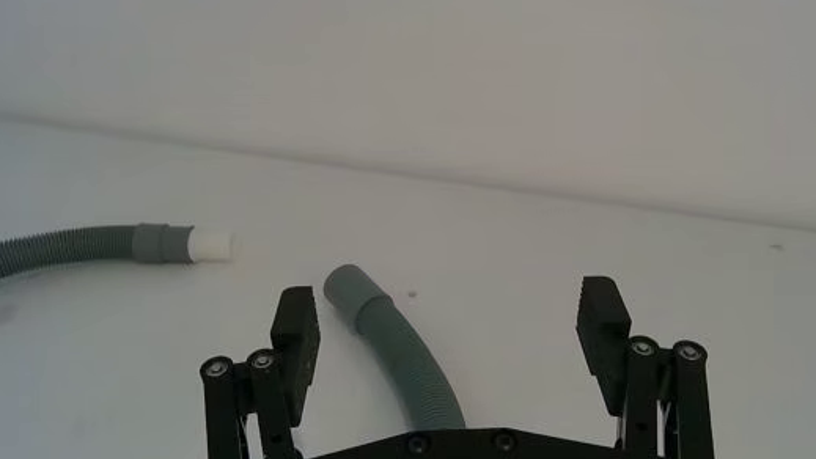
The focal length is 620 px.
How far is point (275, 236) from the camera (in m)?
0.426
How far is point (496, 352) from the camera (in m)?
0.325
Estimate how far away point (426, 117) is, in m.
0.491
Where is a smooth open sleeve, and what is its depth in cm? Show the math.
Position in the image: (354, 291)
Edges: (377, 362), (419, 335)
Size in pixels = √((419 − 377)² + (362 − 335)²) = 50 px
True size ≈ 2.5 cm
Depth = focal length × true size / size in pixels = 620 × 2.5 / 50 = 31.0 cm
